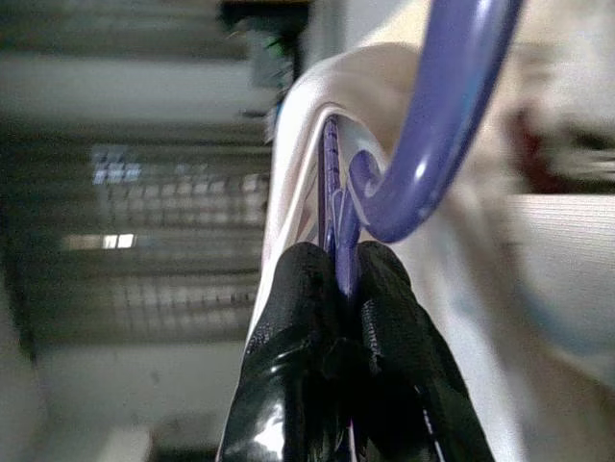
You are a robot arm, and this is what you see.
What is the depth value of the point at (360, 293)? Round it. About 3 inches
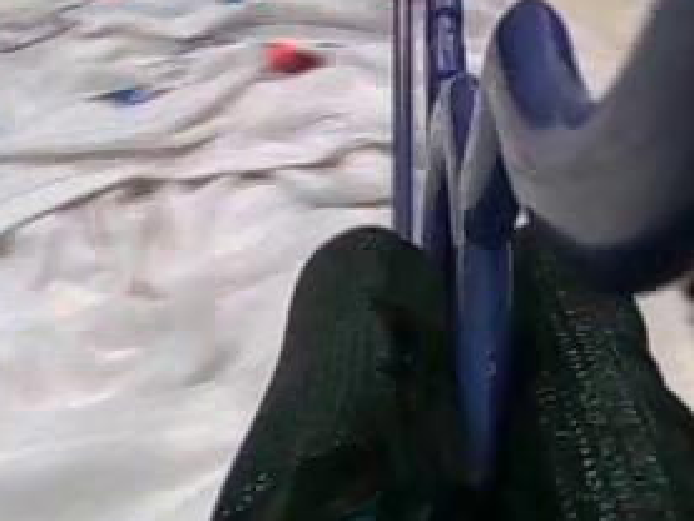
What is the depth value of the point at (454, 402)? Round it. About 3 inches
